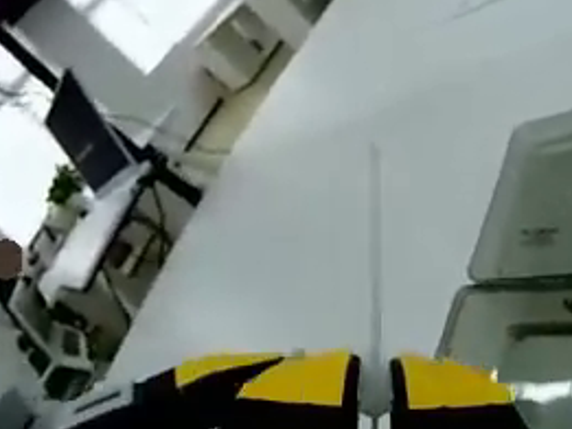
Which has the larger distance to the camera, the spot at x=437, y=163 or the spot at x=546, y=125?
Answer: The spot at x=437, y=163.
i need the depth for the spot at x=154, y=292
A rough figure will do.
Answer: 74 cm.
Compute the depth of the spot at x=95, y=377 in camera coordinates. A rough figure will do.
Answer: 230 cm.
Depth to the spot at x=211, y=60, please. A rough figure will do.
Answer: 461 cm.
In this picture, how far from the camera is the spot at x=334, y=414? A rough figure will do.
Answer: 8 cm.
